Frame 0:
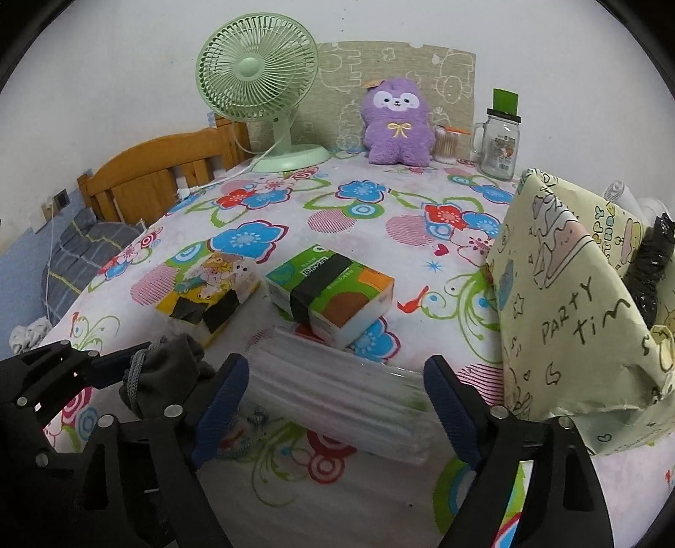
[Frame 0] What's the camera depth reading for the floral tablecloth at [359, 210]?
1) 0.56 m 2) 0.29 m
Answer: 2
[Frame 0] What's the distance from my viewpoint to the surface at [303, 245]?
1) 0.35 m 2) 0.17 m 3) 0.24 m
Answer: 3
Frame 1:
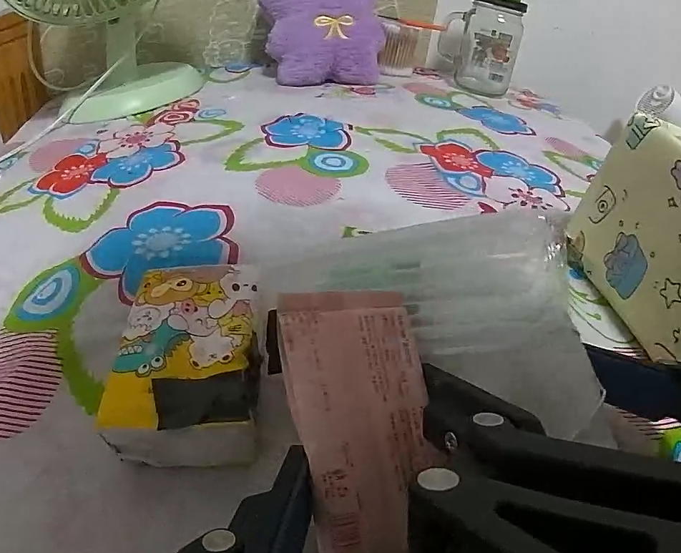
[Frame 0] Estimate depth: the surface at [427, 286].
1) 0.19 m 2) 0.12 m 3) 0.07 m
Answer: 1
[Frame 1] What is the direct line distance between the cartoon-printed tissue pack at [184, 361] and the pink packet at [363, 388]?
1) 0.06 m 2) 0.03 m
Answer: 1
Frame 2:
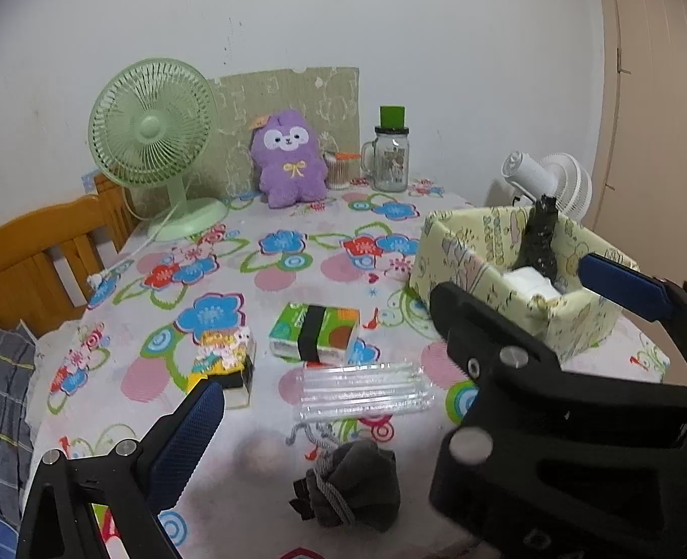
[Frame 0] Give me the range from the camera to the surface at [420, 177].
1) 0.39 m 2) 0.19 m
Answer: 1
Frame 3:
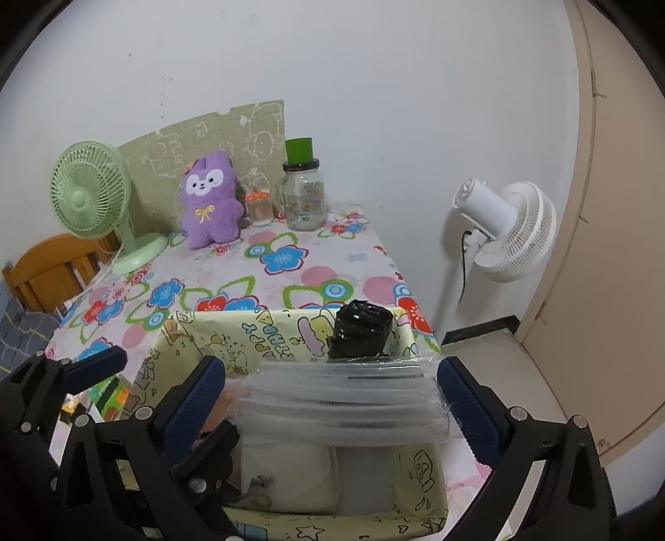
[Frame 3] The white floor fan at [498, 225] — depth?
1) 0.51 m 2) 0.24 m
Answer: 1
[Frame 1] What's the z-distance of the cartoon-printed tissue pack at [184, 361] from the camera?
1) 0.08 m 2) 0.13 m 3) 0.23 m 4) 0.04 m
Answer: 2
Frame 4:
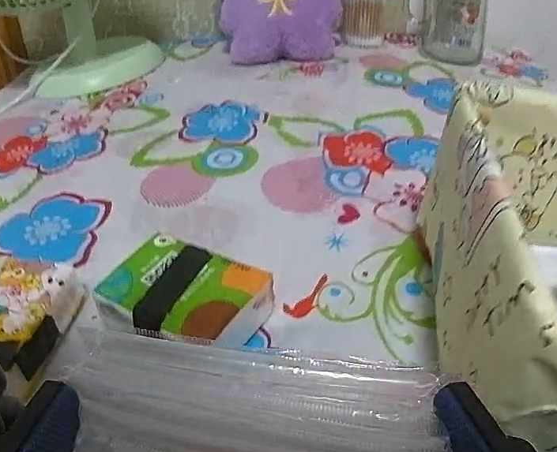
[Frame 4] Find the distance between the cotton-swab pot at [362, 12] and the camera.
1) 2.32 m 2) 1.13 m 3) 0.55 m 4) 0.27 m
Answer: 3
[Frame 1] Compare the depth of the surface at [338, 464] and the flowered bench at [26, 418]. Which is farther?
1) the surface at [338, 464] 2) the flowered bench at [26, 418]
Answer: 2
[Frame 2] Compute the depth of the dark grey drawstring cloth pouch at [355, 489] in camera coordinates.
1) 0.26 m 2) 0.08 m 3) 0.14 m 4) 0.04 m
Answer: 3
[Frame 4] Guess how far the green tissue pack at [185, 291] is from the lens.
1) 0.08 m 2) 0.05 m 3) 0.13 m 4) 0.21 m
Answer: 4
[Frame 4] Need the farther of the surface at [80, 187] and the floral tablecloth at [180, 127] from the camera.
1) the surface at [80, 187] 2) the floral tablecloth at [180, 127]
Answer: 2
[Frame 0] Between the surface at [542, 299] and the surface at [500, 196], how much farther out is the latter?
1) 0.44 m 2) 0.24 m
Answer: 2
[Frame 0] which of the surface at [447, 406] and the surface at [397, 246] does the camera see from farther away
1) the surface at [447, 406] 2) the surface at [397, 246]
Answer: 2
